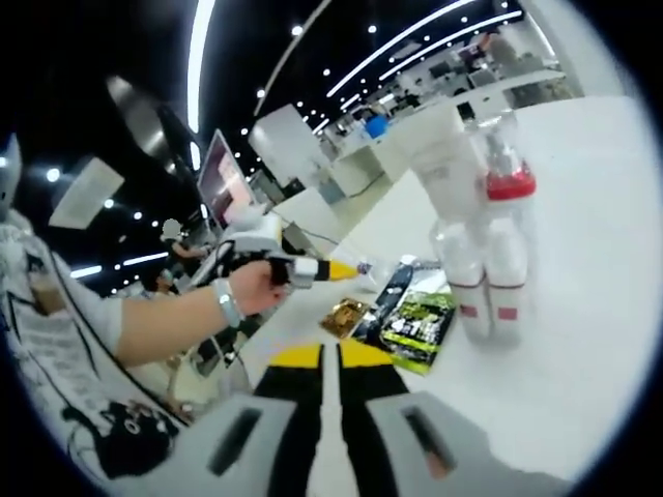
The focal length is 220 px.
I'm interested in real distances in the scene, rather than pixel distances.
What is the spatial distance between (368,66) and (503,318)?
5812 mm

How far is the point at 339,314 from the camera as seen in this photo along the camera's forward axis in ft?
1.057

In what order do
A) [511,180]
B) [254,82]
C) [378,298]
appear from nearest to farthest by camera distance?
[511,180] < [378,298] < [254,82]

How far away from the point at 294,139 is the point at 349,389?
441.7 cm

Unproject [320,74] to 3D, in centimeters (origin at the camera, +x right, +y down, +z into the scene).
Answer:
(-24.7, -361.4, 345.8)

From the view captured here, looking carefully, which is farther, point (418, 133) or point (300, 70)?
point (300, 70)

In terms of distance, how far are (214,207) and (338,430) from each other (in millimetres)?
746

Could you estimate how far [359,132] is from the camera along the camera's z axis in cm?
286.5

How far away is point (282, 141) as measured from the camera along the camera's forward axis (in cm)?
378.2

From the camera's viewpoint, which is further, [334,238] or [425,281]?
[334,238]

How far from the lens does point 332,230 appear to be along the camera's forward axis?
2.272 metres

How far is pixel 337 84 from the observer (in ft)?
13.538

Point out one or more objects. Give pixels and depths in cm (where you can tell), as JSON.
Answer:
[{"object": "bench", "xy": [579, 343]}, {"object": "clear sachet", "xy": [375, 274]}, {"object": "gold packet", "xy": [343, 318], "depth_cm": 30.8}, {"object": "clear red-collared bottle", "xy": [505, 177]}]

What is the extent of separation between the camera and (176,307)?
24.6 centimetres

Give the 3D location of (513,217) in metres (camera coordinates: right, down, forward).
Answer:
(0.103, -0.017, 0.091)

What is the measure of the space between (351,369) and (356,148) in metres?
3.323

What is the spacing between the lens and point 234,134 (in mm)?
3765

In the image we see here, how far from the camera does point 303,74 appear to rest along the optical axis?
317.9 centimetres
